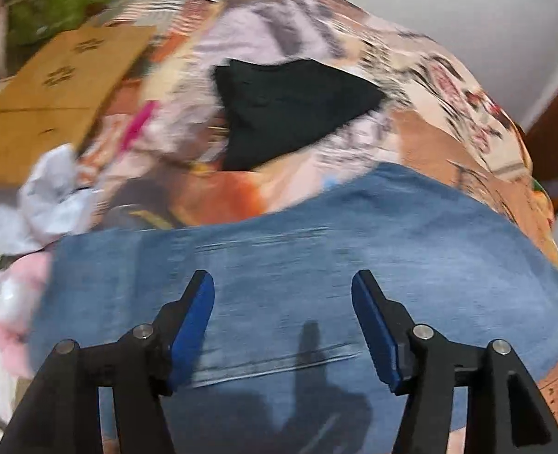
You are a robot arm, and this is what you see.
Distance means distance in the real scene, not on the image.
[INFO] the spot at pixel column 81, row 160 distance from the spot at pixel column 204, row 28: 413 mm.
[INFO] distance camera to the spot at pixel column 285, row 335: 170 mm.
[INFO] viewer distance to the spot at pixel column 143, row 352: 64 mm.
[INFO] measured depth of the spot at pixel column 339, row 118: 383 mm.
